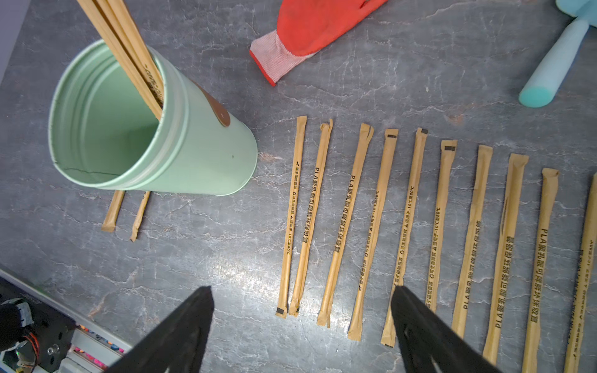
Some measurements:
Input: I'm checking: the surface at x=393, y=100 further than 60 centimetres from the camera?
Output: no
Input: Give me the depth of the surface at x=137, y=222. Use a full sentence.
Output: The distance between the camera and the surface at x=137, y=222 comes out to 30.9 centimetres.
Input: Compute the depth difference, the surface at x=54, y=342 minus the surface at x=420, y=329. Use a full sentence.
Output: Relative to the surface at x=420, y=329, the surface at x=54, y=342 is further back by 23.0 centimetres.
Input: what depth is the surface at x=338, y=304 at
Use a full sentence.
Output: In this image, the depth of the surface at x=338, y=304 is roughly 25.2 centimetres.
Input: From the camera's viewpoint, is the surface at x=234, y=179 closer in than the surface at x=168, y=325?
Output: no
